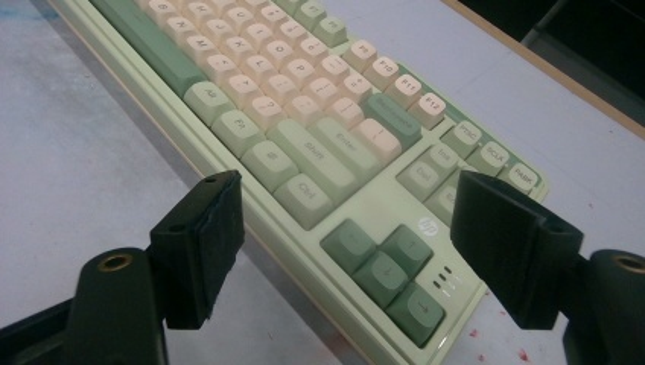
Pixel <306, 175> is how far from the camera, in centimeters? 15.1 centimeters
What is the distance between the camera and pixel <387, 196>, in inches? 6.5 inches
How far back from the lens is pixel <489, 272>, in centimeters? 8.2 centimeters
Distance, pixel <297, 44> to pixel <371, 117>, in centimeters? 6.8 centimeters
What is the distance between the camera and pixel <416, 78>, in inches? 8.9 inches
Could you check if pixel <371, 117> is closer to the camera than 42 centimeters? yes
